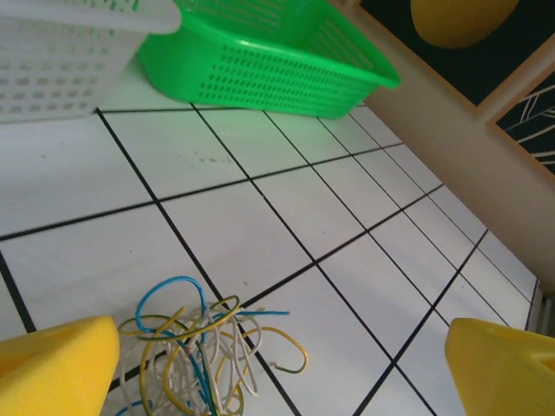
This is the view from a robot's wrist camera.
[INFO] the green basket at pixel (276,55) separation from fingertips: 27.9 cm
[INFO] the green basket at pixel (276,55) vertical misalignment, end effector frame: 6.0 cm up
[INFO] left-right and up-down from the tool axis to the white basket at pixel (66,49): 12.3 cm left, then 6.8 cm up
